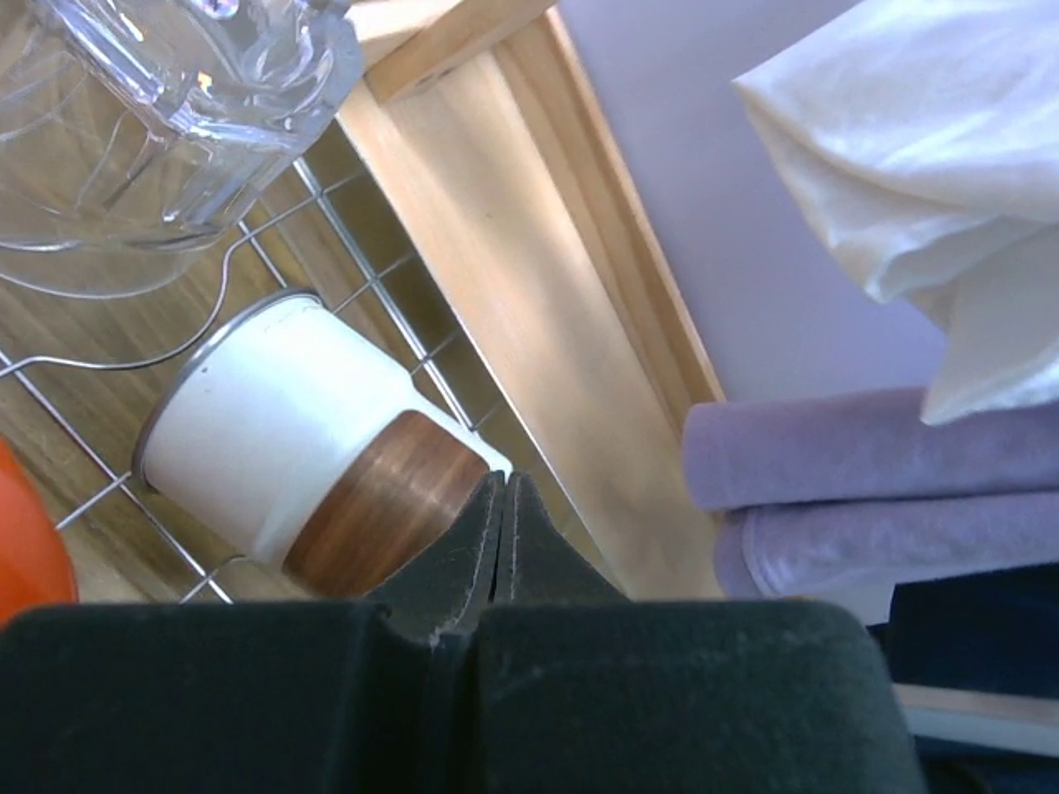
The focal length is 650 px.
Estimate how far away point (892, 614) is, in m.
0.369
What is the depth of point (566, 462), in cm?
41.0
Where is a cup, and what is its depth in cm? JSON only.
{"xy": [292, 437], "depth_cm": 16.5}
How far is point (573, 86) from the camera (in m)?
0.413
